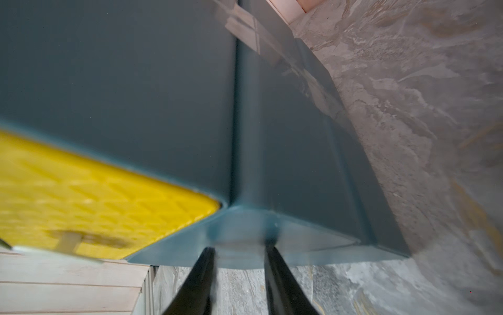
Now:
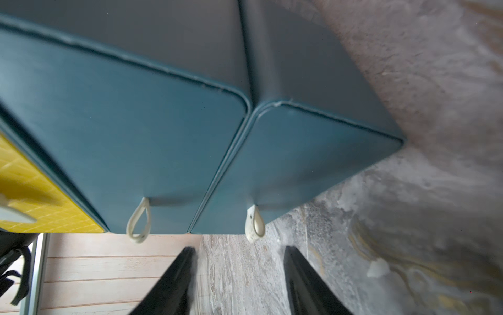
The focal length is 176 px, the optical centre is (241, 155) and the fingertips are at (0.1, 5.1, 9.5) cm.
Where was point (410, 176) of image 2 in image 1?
[406, 276]
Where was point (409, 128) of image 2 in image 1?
[409, 243]
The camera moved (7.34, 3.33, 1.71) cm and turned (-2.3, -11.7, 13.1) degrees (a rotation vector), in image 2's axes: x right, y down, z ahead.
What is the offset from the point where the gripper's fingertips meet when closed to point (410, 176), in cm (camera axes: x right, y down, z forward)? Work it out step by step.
Same point in image 1: (406, 276)
Lens distortion: small
With the camera's turn undone = (406, 276) rotated by (2.3, 11.7, -13.1) degrees = (516, 243)
Disparity in x = 516 - 410 = 106 px
Pixels from centre = 516 - 241 = 275 px
Depth = (focal length * move right - pixels from centre * move ahead) / disparity = (176 * 7.34 - 275 * 1.71) / 106 = (1291.84 - 470.25) / 106 = 821.59 / 106 = 7.8 cm
Right of the camera = (x - centre x) * depth / focal length = (410 - 241) * 7.8 / 176 = 7.5 cm
Down from the camera = (y - centre y) * depth / focal length = (176 - 155) * 7.8 / 176 = 0.9 cm
Offset = (right, down, depth) - fingertips = (7.5, 0.9, 7.8) - (0.1, 5.1, 9.5) = (7.4, -4.2, -1.7) cm
Between the fingers? no
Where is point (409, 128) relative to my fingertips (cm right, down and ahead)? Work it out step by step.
Same point in image 1: (409, 243)
Lens distortion: small
With the camera's turn undone = (409, 243) rotated by (2.3, 11.7, -13.1) degrees = (513, 202)
Disparity in x = 513 - 409 = 104 px
Pixels from centre = 513 - 241 = 272 px
Depth = (focal length * move right - pixels from centre * move ahead) / disparity = (176 * 7.34 - 272 * 1.71) / 104 = (1291.84 - 465.12) / 104 = 826.72 / 104 = 7.9 cm
Right of the camera = (x - centre x) * depth / focal length = (409 - 241) * 7.9 / 176 = 7.5 cm
Down from the camera = (y - centre y) * depth / focal length = (128 - 155) * 7.9 / 176 = -1.2 cm
Offset = (right, down, depth) - fingertips = (7.5, -1.2, 7.9) - (0.1, 5.1, 9.5) = (7.4, -6.3, -1.6) cm
Between the fingers? no
